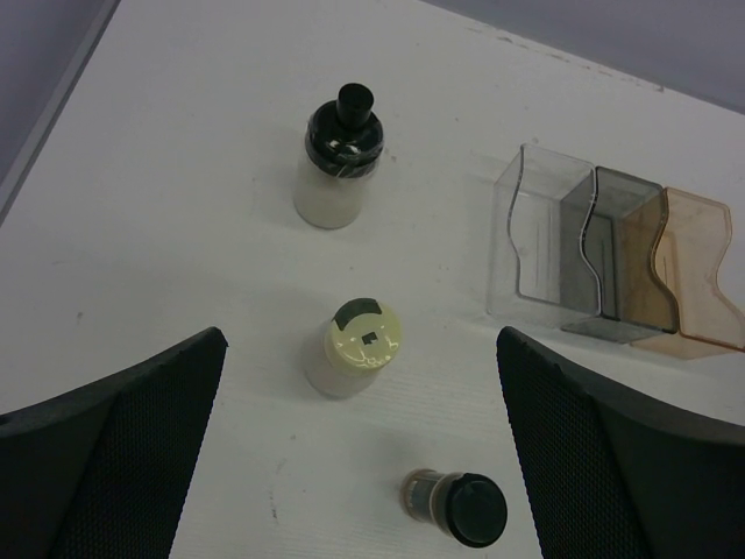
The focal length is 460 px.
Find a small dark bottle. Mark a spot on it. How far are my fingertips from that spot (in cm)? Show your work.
Where the fingertips would meet: at (354, 358), depth ≈ 14.8 cm
Small dark bottle: at (345, 131), depth ≈ 31.4 cm
Forward = object depth − fingertip depth = 31.4 − 14.8 = 16.6 cm
Right of the fingertips ≈ -1.6 cm
Down from the fingertips ≈ -13.0 cm
Total distance = √(forward² + right² + down²) = √(16.6² + (-1.6)² + (-13.0)²) = 21.1 cm
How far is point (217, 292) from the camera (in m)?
0.381
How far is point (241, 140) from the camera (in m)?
0.434
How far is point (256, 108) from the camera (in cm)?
45.0
